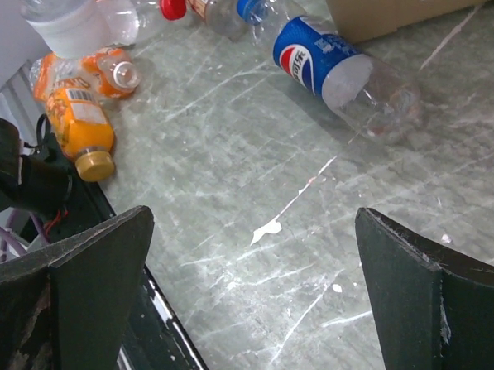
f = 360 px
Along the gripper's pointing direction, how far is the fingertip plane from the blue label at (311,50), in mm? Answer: Roughly 204 millimeters
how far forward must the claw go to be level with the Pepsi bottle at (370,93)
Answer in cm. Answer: Roughly 15.5 centimeters
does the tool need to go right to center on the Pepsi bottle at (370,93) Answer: Yes
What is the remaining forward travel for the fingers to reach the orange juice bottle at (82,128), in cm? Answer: Roughly 22.9 centimeters
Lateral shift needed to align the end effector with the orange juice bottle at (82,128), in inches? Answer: 8.5 inches left
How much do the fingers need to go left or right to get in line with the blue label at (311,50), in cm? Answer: 4.3 centimeters right
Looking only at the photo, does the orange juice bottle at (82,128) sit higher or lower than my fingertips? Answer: Higher
